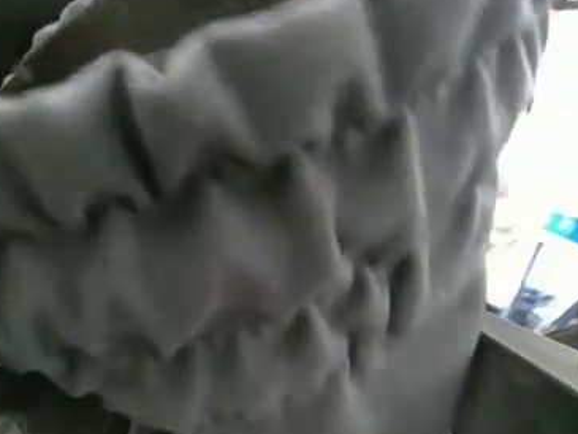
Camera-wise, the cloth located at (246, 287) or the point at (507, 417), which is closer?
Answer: The cloth located at (246, 287).
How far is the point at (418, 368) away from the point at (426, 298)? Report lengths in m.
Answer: 0.012m.
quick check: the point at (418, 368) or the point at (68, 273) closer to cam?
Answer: The point at (68, 273).
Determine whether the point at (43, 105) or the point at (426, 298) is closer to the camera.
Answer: The point at (43, 105).
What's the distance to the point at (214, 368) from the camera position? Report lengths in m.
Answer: 0.063m.
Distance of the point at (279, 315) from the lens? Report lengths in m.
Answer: 0.062m.
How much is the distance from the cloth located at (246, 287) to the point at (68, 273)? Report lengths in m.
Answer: 0.020m.
